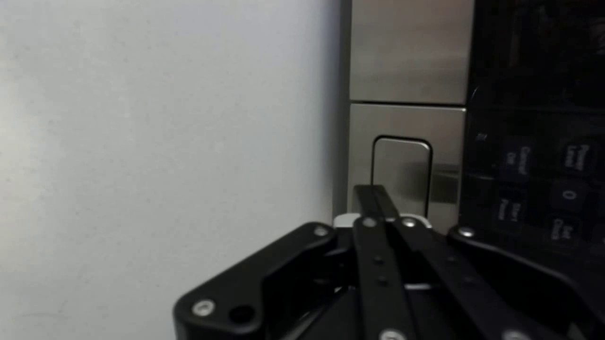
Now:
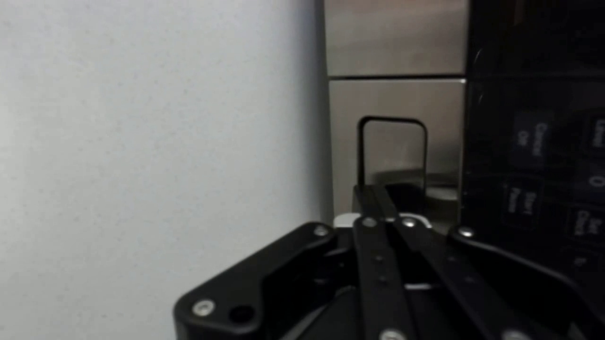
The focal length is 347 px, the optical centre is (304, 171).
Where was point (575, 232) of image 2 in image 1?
[553, 237]
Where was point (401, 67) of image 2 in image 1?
[412, 96]
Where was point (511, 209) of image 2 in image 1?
[501, 217]
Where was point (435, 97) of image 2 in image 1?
[440, 122]
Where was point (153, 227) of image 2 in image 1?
[201, 215]
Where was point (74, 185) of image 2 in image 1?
[149, 173]
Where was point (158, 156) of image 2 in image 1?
[211, 156]
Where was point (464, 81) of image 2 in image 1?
[464, 110]
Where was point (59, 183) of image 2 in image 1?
[139, 170]
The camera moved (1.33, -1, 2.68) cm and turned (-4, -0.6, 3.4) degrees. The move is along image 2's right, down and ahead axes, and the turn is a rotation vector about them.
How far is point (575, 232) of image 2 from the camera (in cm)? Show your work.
In image 1: (553, 237)
Lens distortion: small
With the camera's turn undone = (553, 237) rotated by (4, 0.6, -3.4) degrees = (559, 198)
Disparity in y = 198 - 232 = -34 px
Pixels from centre = 198 - 171 = 27 px
Depth = (focal length × move down - pixels from centre × move ahead) / disparity = (347 × (-1) - 27 × 2.68) / (-34) = (-347 - 72.36) / (-34) = -419.36 / (-34) = 12.3 cm
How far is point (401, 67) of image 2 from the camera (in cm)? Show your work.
In image 1: (412, 96)
Lens distortion: small
With the camera's turn undone = (412, 96) rotated by (4, 0.6, -3.4) degrees = (413, 63)
Disparity in x = 413 - 401 = 12 px
Pixels from centre = 413 - 304 = 109 px
Depth = (focal length × move right - pixels from centre × move ahead) / disparity = (347 × 1.33 - 109 × 2.68) / 12 = (461.51 - 292.12) / 12 = 169.39 / 12 = 14.1 cm
